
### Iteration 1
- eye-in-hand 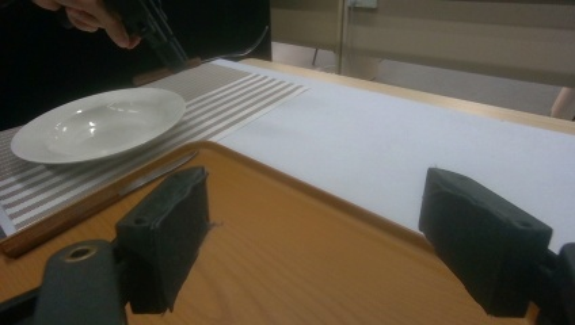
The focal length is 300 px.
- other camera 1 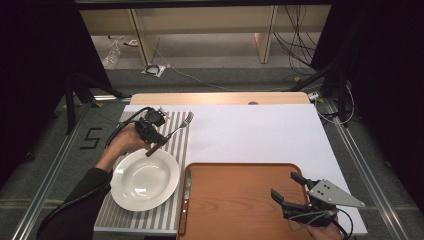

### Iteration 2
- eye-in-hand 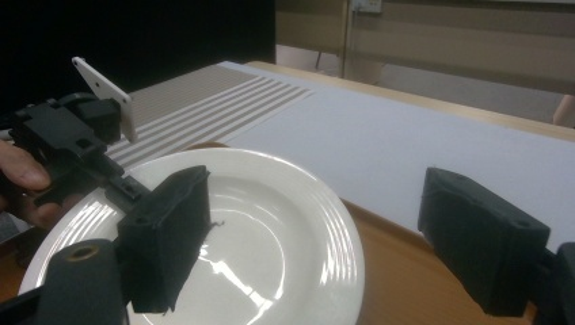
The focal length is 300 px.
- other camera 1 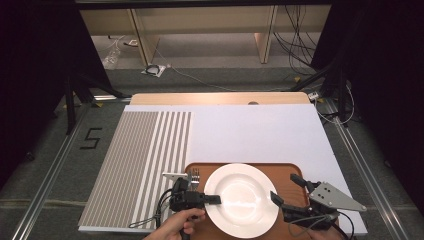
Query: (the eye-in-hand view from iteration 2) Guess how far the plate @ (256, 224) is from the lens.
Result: 0.264 metres.
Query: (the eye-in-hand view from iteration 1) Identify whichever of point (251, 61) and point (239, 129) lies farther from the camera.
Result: Point (251, 61).
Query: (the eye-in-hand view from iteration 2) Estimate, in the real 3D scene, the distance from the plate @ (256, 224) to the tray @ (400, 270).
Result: 0.125 metres.
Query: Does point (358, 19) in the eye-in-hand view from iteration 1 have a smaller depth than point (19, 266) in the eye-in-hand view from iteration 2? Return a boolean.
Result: False
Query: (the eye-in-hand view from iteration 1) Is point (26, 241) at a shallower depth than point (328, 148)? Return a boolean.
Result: True
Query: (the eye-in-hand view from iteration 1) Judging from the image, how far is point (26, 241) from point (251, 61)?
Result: 0.575 metres.
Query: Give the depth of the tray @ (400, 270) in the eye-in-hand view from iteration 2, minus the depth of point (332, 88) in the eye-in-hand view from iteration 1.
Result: -0.305 metres.
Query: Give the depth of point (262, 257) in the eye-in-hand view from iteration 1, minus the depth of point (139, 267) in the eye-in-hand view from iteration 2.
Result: 0.177 metres.
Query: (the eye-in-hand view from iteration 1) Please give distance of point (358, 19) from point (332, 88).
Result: 1.116 metres.
